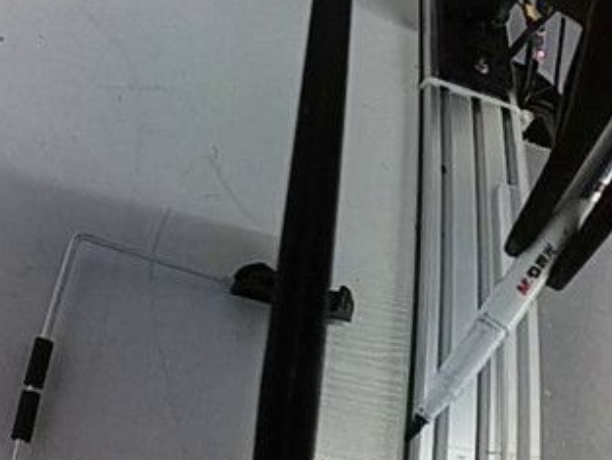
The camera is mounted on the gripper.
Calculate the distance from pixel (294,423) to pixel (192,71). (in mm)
426 mm.
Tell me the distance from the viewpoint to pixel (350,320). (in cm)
41.3 cm.
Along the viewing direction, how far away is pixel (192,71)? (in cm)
46.1 cm.
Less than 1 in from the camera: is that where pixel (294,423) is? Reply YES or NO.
NO.
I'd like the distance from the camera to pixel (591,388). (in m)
0.441 m.
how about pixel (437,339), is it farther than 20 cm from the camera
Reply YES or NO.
YES.
